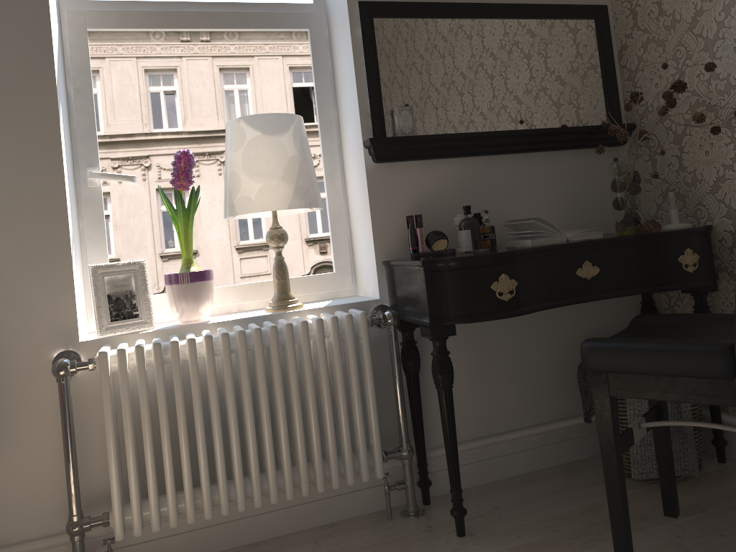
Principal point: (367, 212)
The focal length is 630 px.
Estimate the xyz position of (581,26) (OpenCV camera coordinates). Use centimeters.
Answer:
(85, -74, 252)

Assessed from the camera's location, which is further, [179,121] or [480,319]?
[179,121]

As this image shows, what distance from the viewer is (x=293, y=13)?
2415 mm

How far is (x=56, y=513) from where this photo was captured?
183 cm

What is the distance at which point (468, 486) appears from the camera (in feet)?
7.27

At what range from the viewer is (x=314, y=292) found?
92.8 inches

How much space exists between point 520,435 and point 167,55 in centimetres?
186

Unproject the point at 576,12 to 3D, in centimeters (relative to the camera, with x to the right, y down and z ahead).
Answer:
(82, -79, 251)

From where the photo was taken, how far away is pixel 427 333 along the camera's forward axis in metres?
1.88

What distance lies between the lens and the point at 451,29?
2340 mm

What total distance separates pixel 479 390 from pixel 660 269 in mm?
743

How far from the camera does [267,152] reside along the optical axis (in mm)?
2040

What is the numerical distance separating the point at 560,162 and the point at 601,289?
0.61m

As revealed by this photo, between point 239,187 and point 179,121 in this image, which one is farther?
point 179,121

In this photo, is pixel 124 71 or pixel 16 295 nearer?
pixel 16 295

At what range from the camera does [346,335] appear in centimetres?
198

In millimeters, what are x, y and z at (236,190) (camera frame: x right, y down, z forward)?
(-425, -69, 2053)

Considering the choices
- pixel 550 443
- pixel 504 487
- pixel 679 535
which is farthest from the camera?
pixel 550 443

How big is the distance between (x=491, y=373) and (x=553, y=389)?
269 mm

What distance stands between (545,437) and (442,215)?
903 mm

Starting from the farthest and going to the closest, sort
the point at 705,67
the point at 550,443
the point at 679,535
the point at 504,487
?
the point at 550,443, the point at 504,487, the point at 705,67, the point at 679,535

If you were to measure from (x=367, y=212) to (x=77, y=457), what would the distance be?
1.17 meters

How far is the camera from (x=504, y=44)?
7.89ft
